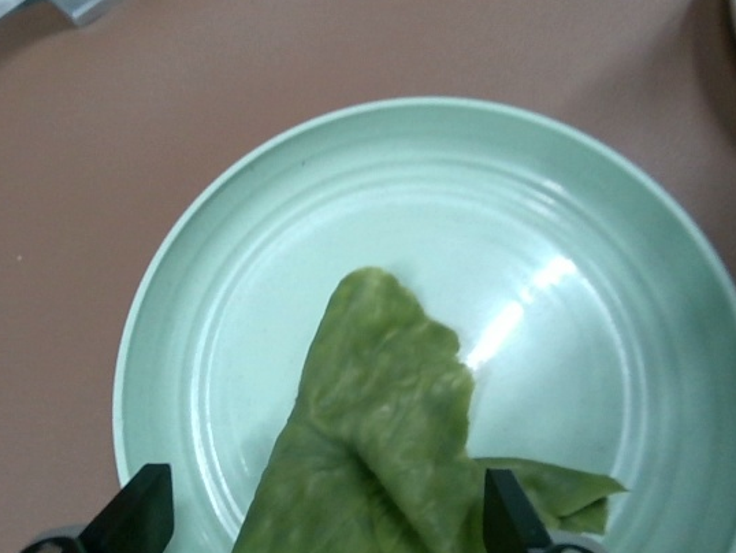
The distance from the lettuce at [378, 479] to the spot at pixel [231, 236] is 4.0 in.
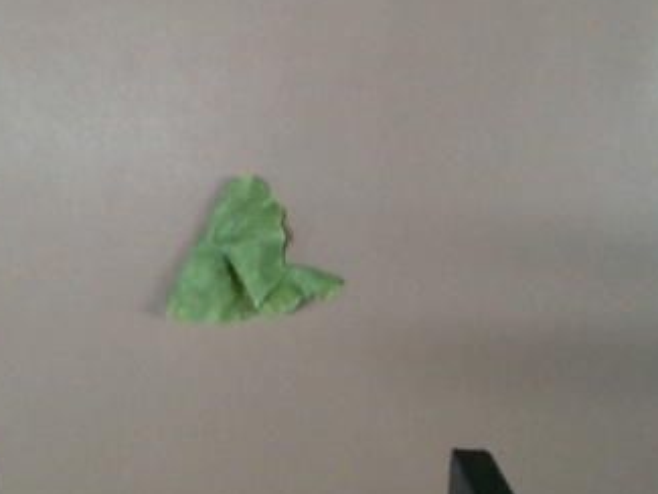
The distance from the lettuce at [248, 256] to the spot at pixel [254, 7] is 7.1 in.
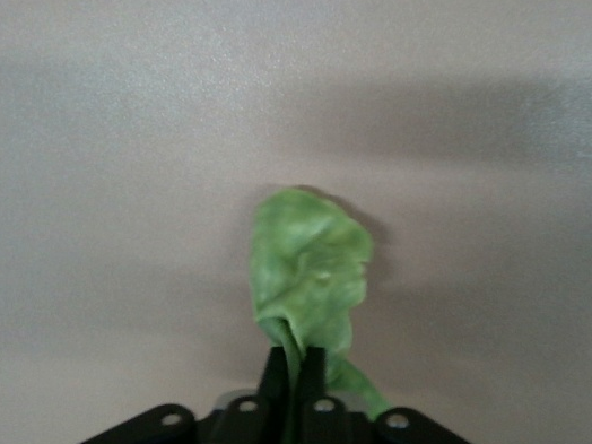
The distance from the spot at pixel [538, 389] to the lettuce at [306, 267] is 5.3 in.
